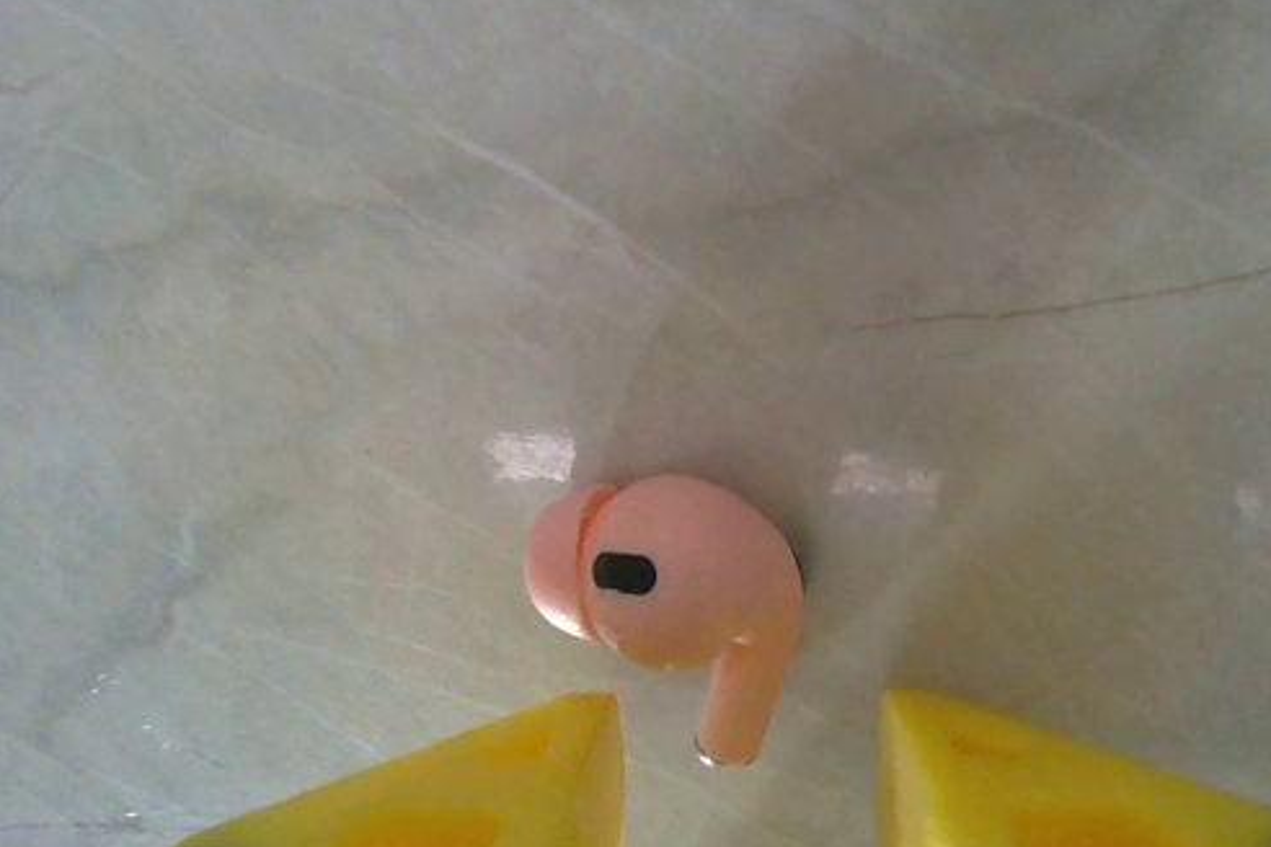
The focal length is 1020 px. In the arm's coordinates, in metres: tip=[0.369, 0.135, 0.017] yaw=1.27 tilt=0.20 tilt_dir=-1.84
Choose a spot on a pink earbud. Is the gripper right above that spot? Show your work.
Pink earbud: pixel (665, 566)
Where the gripper would land: (745, 745)
Gap right in the image ≈ -0.006 m
Gap up in the image ≈ 0.022 m
Image right, in the arm's axes = (cos(yaw), sin(yaw)) = (cos(1.27), sin(1.27)) = (0.296, 0.955)
Image up, in the arm's axes = (-sin(yaw), cos(yaw)) = (-0.955, 0.296)
Move = gap right · image right + gap up · image up = -0.006 · (0.296, 0.955) + 0.022 · (-0.955, 0.296) = (-0.023, 0.001) m
New position = tip + move = (0.369, 0.135) + (-0.023, 0.001) = (0.346, 0.136) m
Distance to move = √((-0.023)² + 0.001²) = 0.023 m
Lined up (within 0.02 m)? 0.023 ≥ 0.02, so no
